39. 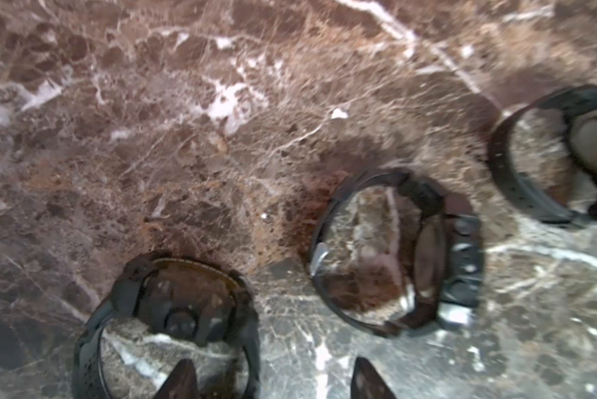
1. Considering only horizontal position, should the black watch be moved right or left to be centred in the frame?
left
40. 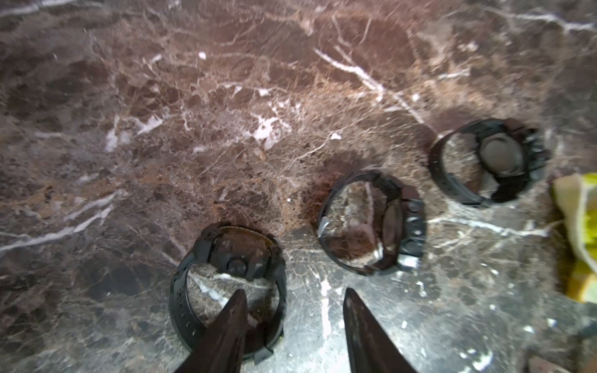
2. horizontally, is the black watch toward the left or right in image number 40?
right
